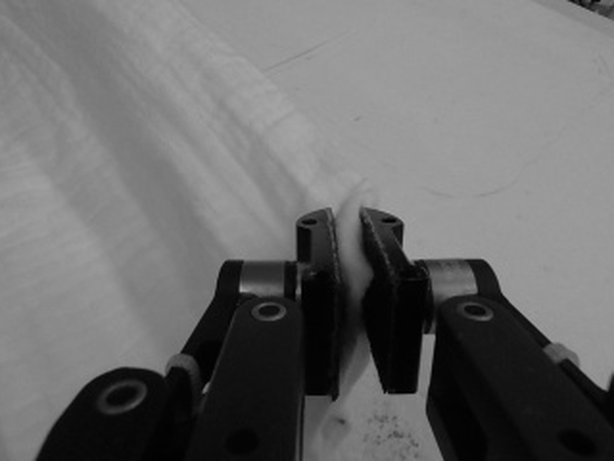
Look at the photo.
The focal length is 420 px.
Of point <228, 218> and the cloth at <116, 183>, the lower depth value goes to point <228, 218>.
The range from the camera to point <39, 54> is 20.1 cm.
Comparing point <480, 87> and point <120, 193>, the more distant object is point <480, 87>.
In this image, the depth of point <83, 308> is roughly 14.5 cm.
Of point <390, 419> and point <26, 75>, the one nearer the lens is point <390, 419>.
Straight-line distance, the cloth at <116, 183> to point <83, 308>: 5.2 cm.
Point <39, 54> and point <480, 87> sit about 23.0 cm from each other.
